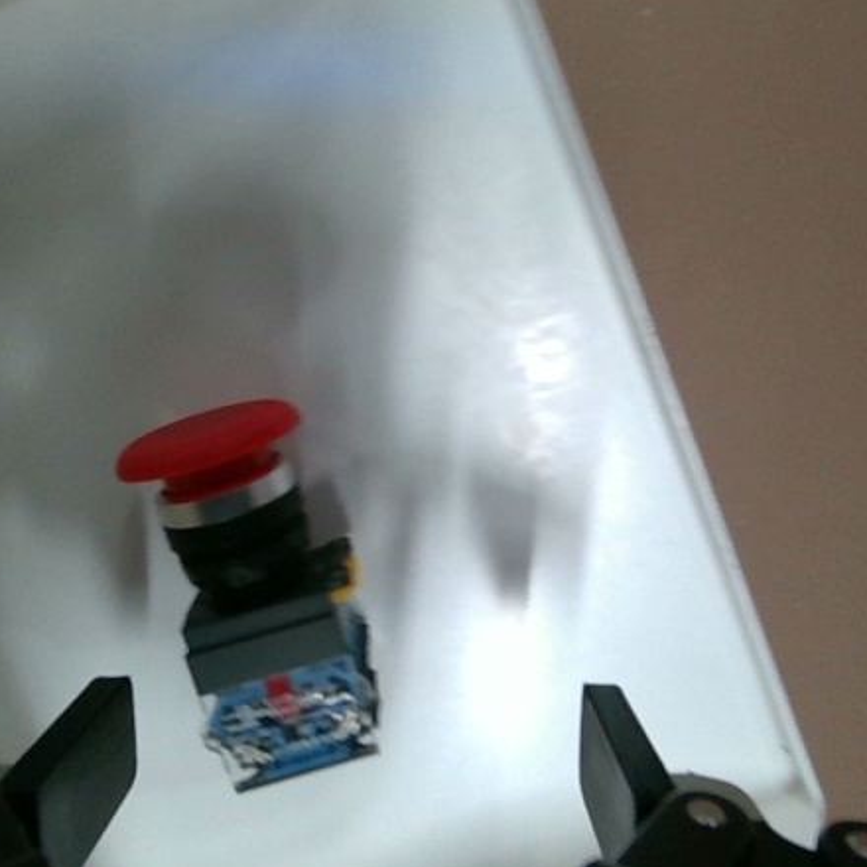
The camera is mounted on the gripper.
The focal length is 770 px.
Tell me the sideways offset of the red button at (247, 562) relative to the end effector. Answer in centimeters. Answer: 2.5 centimeters left
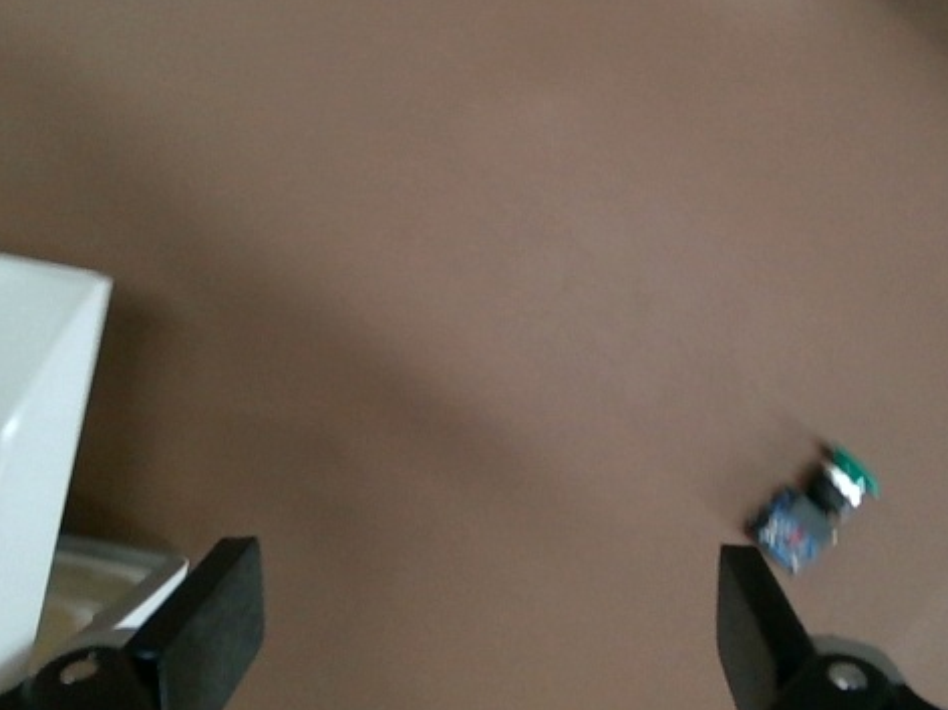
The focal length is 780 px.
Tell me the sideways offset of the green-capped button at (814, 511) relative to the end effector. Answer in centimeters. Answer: 17.6 centimeters right
